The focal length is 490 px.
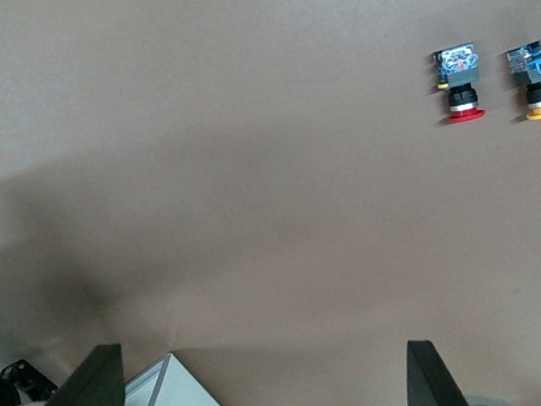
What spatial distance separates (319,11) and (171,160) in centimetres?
22.1

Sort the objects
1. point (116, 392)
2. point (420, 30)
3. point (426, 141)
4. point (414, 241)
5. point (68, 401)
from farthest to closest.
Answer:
point (414, 241), point (426, 141), point (420, 30), point (116, 392), point (68, 401)

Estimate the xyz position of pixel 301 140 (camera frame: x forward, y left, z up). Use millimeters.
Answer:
(522, -34, 68)

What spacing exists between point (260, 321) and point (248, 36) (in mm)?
327

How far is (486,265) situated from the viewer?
564 mm

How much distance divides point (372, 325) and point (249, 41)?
1.180ft

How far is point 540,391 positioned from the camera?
0.617m

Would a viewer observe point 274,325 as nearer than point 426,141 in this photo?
No

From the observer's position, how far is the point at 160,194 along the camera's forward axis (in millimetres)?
541

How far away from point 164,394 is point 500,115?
470 millimetres

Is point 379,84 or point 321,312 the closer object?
point 379,84

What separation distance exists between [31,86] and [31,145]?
6.3 cm

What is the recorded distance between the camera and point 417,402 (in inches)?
5.45

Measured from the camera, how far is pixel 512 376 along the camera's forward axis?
0.610 metres

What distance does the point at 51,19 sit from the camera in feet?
1.599

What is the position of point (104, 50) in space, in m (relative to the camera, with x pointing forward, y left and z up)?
(0.496, 0.170, 0.157)

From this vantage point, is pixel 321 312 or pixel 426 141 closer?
pixel 426 141

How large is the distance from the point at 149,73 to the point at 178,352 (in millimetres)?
331

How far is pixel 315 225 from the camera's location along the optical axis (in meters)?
0.551

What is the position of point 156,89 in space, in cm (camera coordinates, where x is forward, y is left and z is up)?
(50.7, 11.9, 11.9)

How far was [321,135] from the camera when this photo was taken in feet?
1.706

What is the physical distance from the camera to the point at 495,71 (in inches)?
19.56

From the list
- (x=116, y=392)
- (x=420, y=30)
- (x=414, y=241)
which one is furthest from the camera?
(x=414, y=241)
